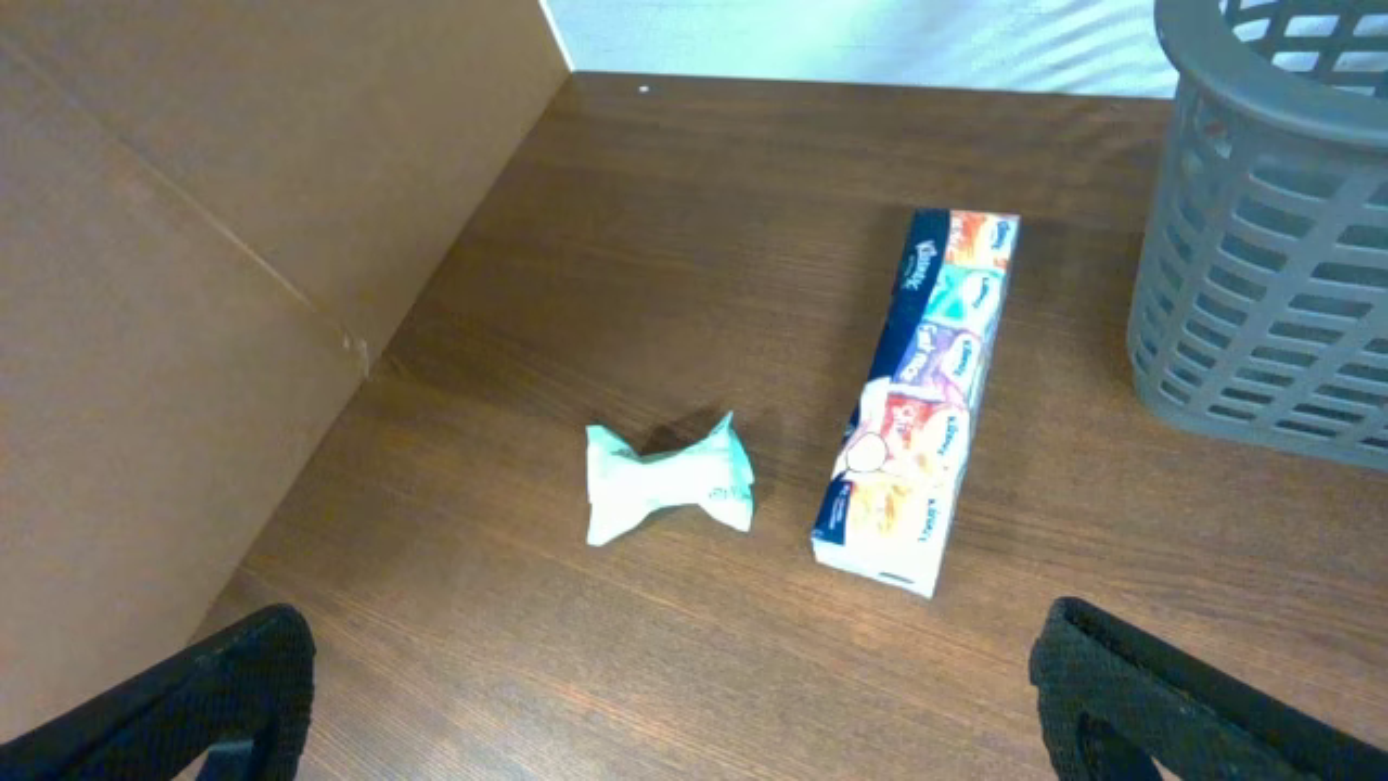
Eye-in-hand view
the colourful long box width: 7 cm
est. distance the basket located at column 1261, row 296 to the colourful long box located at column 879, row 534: 21 cm
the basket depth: 30 cm
